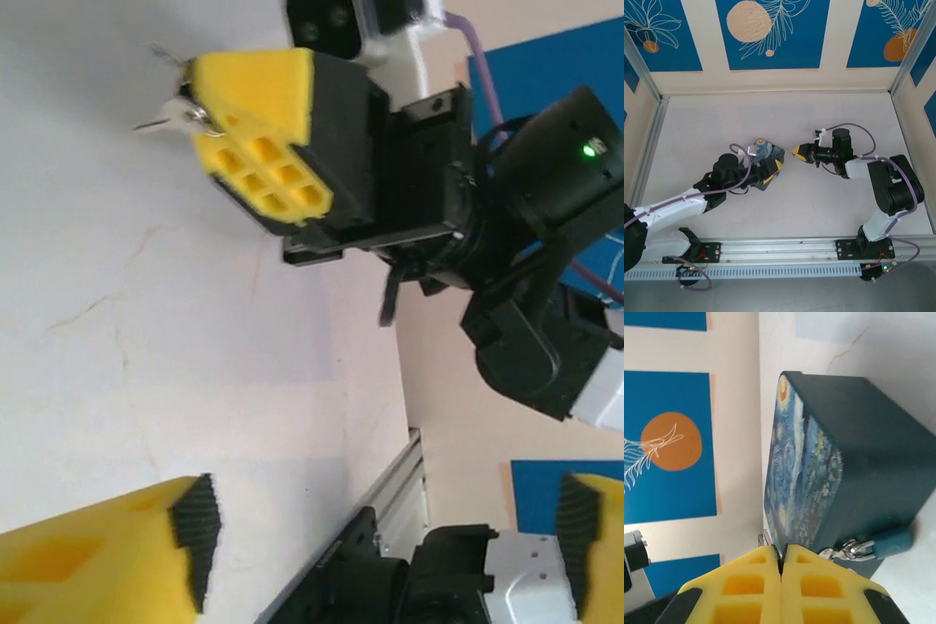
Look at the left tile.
**Do you know how far the fingertips are from the key at <168, 117>, in centimeters? Reply in plain English.**
About 14 centimeters straight-line.

